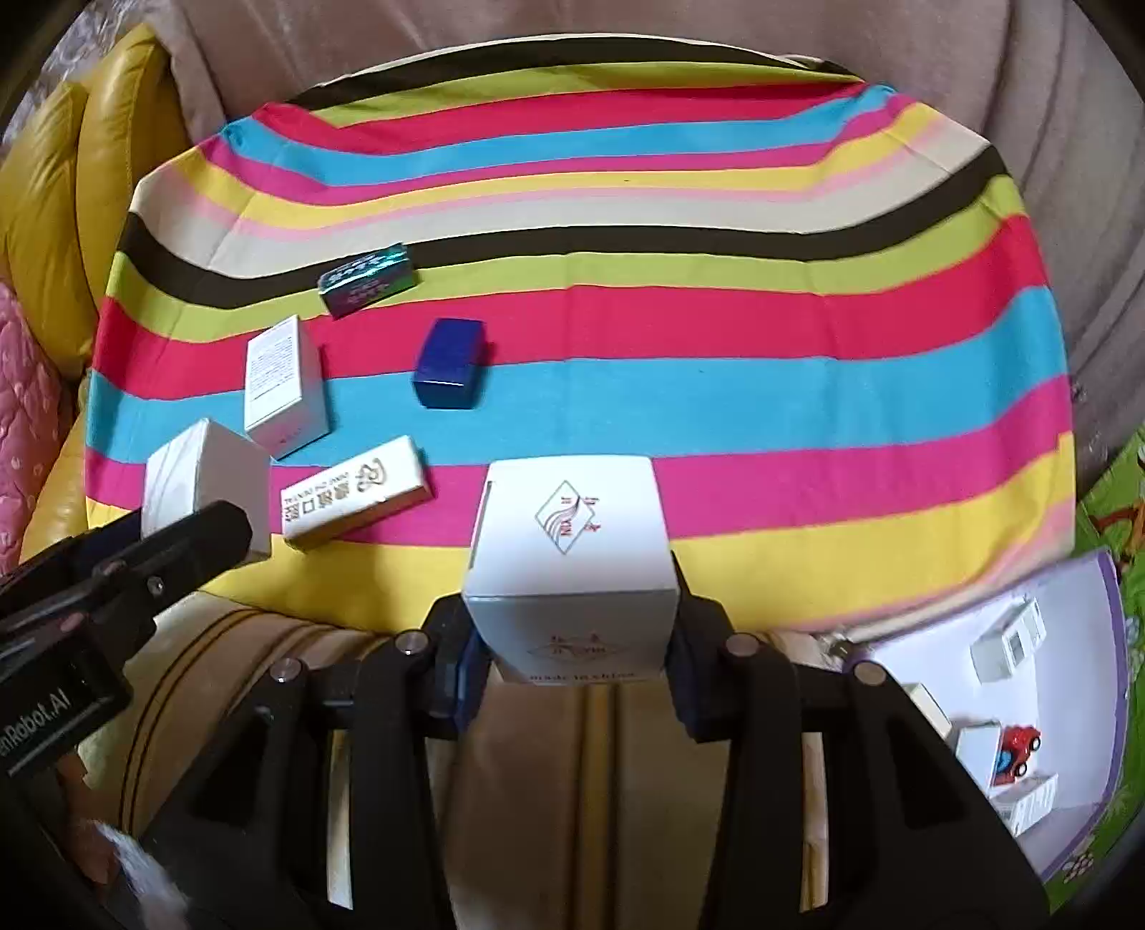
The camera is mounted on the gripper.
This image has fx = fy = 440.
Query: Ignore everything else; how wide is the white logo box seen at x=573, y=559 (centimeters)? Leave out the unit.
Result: 3.9
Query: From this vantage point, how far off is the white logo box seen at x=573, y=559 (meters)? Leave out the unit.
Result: 0.080
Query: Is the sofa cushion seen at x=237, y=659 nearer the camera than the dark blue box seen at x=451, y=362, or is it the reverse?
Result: sofa cushion
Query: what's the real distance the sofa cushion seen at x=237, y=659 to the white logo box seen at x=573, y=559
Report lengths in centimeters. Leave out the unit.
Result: 15.8
